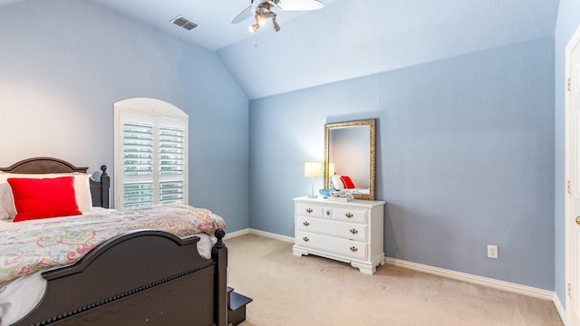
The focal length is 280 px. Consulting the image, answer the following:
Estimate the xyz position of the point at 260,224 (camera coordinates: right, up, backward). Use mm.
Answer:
(-519, -1079, -4977)

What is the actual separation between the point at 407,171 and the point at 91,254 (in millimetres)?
3224

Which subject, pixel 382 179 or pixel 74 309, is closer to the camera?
pixel 74 309

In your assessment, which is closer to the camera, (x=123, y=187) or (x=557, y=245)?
(x=557, y=245)

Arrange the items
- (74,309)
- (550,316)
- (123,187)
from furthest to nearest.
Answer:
1. (123,187)
2. (550,316)
3. (74,309)

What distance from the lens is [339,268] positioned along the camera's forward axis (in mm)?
3410

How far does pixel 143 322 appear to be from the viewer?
1.51m

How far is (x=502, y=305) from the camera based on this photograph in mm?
2531

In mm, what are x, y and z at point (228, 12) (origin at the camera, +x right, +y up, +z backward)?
(-729, 1797, -3361)

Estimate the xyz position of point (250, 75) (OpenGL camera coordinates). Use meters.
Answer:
(-0.65, 1.44, -4.65)

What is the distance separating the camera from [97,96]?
329cm

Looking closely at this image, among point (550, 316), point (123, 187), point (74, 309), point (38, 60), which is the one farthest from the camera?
point (123, 187)

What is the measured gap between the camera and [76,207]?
8.30 feet

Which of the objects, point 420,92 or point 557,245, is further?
point 420,92

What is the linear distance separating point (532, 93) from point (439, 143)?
934 mm

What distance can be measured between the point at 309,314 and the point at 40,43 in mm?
3727

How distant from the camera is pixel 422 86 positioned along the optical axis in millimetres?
3365

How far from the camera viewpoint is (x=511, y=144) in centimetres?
285

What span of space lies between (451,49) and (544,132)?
1231 mm

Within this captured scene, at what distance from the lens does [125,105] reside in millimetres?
3510

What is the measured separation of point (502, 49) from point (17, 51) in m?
4.83

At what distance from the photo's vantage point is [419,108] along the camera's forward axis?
3389mm

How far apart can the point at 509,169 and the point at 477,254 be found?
958 mm
